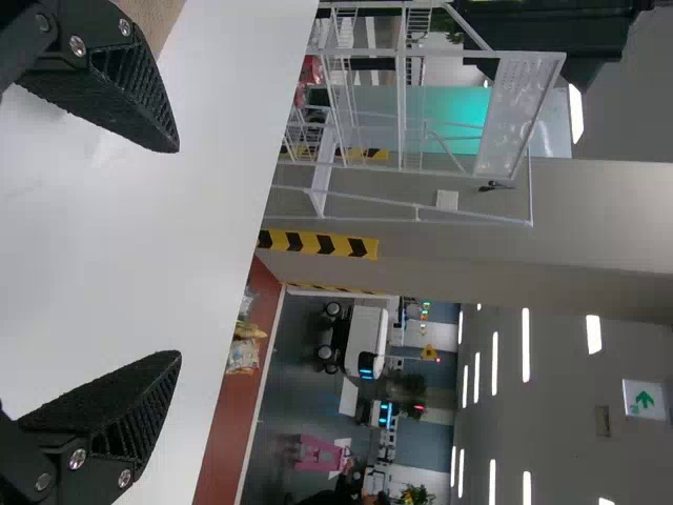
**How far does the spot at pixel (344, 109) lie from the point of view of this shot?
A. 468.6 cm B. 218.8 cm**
B

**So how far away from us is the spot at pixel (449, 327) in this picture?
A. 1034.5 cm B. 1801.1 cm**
A

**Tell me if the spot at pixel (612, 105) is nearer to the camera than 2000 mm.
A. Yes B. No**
B

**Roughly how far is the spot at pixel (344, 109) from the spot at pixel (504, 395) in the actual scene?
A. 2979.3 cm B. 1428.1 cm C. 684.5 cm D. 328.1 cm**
C

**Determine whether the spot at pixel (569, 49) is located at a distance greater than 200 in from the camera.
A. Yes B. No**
B

